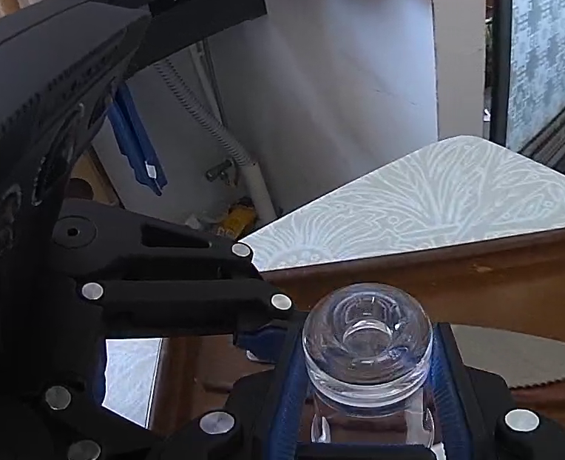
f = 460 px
Operator: Give me the depth of the surface at 525,152. Answer in centimeters.
Robot: 95.7cm
Operator: Could you tell me how far apart the surface at 268,174 and the surface at 262,150 really are? Answer in centimeters.
Robot: 9.4cm
Operator: How much distance separates the camera from the surface at 152,401? Answer in centimeters.
Robot: 20.7cm
Operator: Next: the surface at 276,455 or the surface at 423,362, which is closer to the camera?
Robot: the surface at 276,455
Operator: Give me the depth of the surface at 268,174. Answer in centimeters.
Robot: 122.5cm
Operator: Which sits further from the lens, the surface at 262,150 or the surface at 26,376?
Robot: the surface at 262,150
